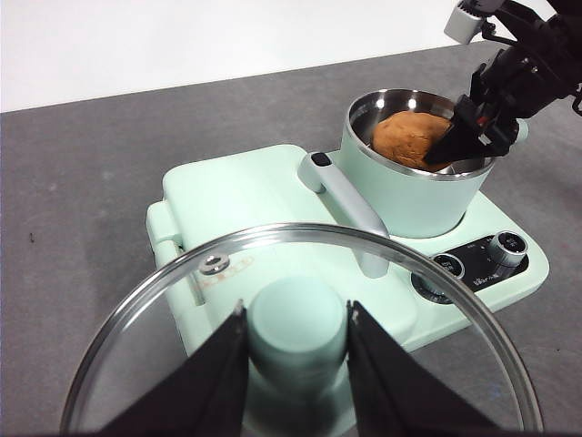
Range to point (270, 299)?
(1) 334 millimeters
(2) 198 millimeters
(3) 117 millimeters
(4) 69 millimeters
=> (3) 117 millimeters
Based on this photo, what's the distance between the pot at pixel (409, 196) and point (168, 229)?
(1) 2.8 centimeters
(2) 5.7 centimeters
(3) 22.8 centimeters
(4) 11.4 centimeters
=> (3) 22.8 centimeters
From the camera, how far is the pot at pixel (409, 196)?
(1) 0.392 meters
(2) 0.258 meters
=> (1) 0.392 meters
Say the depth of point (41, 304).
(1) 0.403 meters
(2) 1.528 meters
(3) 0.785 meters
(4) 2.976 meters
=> (1) 0.403 meters
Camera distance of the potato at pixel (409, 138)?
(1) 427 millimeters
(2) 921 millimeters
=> (1) 427 millimeters
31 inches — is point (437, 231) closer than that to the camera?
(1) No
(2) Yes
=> (2) Yes
